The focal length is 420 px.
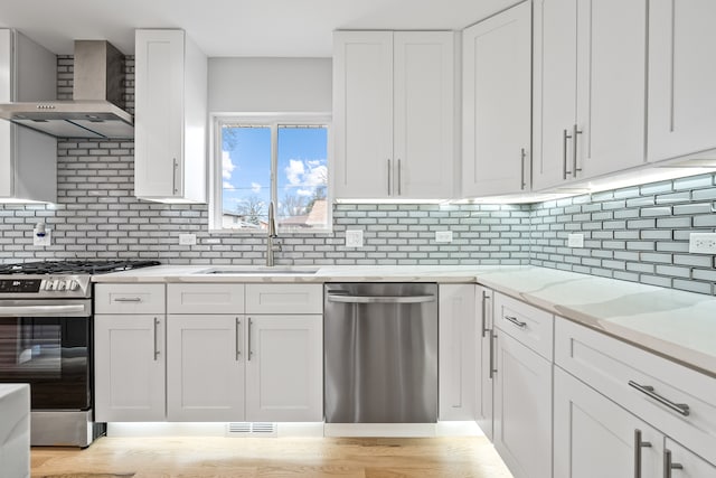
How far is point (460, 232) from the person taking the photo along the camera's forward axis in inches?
120

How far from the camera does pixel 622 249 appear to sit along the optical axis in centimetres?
200

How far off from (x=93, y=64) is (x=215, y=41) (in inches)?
32.2

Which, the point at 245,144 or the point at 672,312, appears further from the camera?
the point at 245,144

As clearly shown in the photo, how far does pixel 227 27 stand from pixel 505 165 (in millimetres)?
1907

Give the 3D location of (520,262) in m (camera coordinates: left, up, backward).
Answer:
(-1.18, -0.17, -3.04)

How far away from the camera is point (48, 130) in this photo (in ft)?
9.37

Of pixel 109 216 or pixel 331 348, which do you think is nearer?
pixel 331 348

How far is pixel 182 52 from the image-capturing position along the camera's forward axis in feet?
8.84

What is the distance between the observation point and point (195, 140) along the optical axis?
113 inches

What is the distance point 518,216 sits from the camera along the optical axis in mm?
3041

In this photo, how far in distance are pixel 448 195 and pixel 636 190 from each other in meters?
1.04

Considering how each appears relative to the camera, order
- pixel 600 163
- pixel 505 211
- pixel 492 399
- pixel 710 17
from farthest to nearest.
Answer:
pixel 505 211, pixel 492 399, pixel 600 163, pixel 710 17

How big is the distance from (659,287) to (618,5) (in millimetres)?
1129

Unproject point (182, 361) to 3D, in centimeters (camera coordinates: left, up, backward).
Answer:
(102, -71, -243)

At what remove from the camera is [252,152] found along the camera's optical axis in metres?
3.20

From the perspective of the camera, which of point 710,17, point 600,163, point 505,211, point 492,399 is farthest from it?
point 505,211

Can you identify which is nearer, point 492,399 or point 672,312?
point 672,312

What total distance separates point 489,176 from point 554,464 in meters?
1.55

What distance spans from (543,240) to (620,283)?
3.09ft

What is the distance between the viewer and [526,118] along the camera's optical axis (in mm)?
2266

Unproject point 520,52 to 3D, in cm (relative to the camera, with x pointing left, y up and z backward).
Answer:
(-89, 102, -230)

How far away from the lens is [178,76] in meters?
2.71
